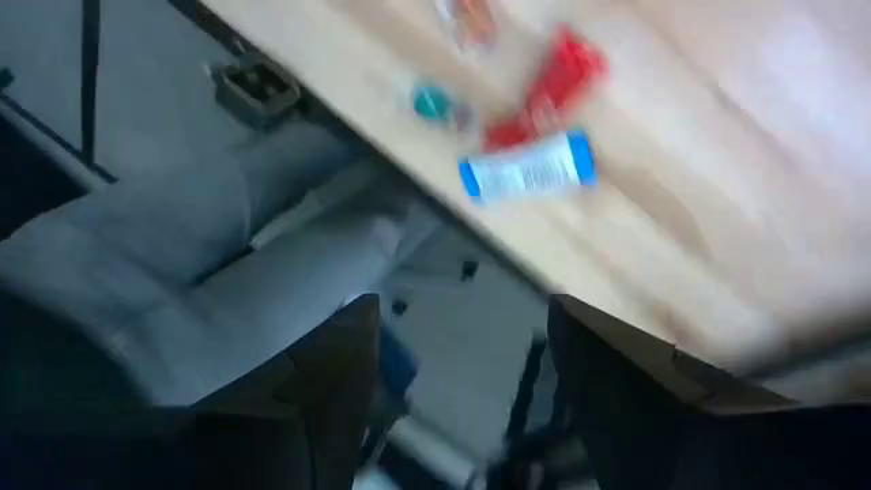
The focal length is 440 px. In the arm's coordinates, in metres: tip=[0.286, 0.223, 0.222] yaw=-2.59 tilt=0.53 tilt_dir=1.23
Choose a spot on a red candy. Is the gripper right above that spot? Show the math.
Red candy: pixel (547, 89)
Going straight down, the gripper lands at: (604, 62)
Gap right in the picture ≈ -0.030 m
Gap up in the picture ≈ -0.019 m
Picture right, in the arm's axes = (cos(yaw), sin(yaw)) = (cos(-2.59), sin(-2.59)) = (-0.852, -0.524)
Picture up, in the arm's axes = (-sin(yaw), cos(yaw)) = (0.524, -0.852)
Move = gap right * picture right + gap up * picture up = -0.030 * (-0.852, -0.524) + (-0.019) * (0.524, -0.852) = (0.016, 0.032) m
Target = tip + move = (0.286, 0.223) + (0.016, 0.032) = (0.302, 0.255) m
Length of the move = sqrt(0.016^2 + 0.032^2) = 0.036 m
Lined up (within 0.02 m)? 0.036 >= 0.02, so no
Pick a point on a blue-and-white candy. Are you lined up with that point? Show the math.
Blue-and-white candy: pixel (528, 169)
Going straight down, the gripper lands at: (604, 62)
Gap right in the picture ≈ -0.034 m
Gap up in the picture ≈ -0.078 m
Picture right, in the arm's axes = (cos(yaw), sin(yaw)) = (cos(-2.59), sin(-2.59)) = (-0.852, -0.524)
Picture up, in the arm's axes = (-sin(yaw), cos(yaw)) = (0.524, -0.852)
Move = gap right * picture right + gap up * picture up = -0.034 * (-0.852, -0.524) + (-0.078) * (0.524, -0.852) = (-0.012, 0.084) m
Target = tip + move = (0.286, 0.223) + (-0.012, 0.084) = (0.274, 0.307) m
Length of the move = sqrt((-0.012)^2 + 0.084^2) = 0.085 m
Lined up (within 0.02 m)? 0.085 >= 0.02, so no
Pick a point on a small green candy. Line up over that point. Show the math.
Small green candy: pixel (429, 101)
Going straight down, the gripper lands at: (604, 62)
Gap right in the picture ≈ -0.113 m
Gap up in the picture ≈ -0.040 m
Picture right, in the arm's axes = (cos(yaw), sin(yaw)) = (cos(-2.59), sin(-2.59)) = (-0.852, -0.524)
Picture up, in the arm's axes = (-sin(yaw), cos(yaw)) = (0.524, -0.852)
Move = gap right * picture right + gap up * picture up = -0.113 * (-0.852, -0.524) + (-0.040) * (0.524, -0.852) = (0.075, 0.093) m
Target = tip + move = (0.286, 0.223) + (0.075, 0.093) = (0.361, 0.316) m
Length of the move = sqrt(0.075^2 + 0.093^2) = 0.119 m
Lined up to begin with (within 0.02 m)? 0.119 >= 0.02, so no
